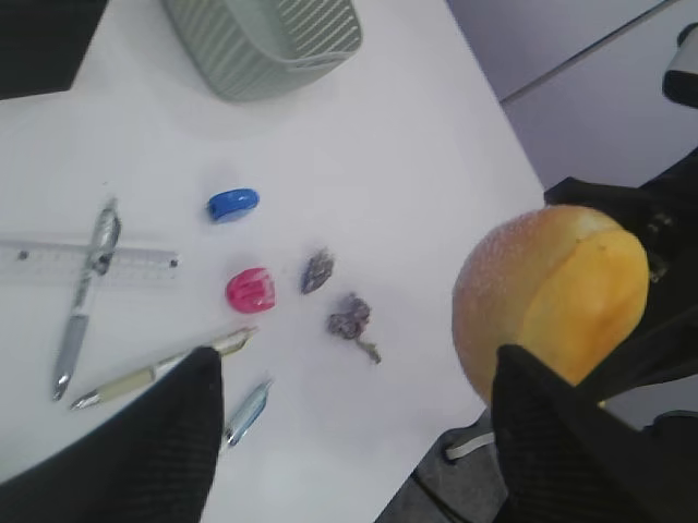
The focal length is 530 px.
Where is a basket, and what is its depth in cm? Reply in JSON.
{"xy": [257, 49], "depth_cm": 44.2}
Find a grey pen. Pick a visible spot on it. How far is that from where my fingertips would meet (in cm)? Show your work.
Where the fingertips would meet: pixel (360, 384), depth: about 12.0 cm
Grey pen: pixel (107, 228), depth: about 40.6 cm
Forward = object depth - fingertip depth = 40.6 - 12.0 = 28.6 cm
Right of the fingertips: about -18.5 cm
Down from the fingertips: about -4.3 cm
Distance = sqrt(forward^2 + right^2 + down^2) = sqrt(28.6^2 + (-18.5)^2 + (-4.3)^2) = 34.3 cm
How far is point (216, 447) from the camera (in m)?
0.114
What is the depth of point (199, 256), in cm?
45.2
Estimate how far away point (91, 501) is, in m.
0.064
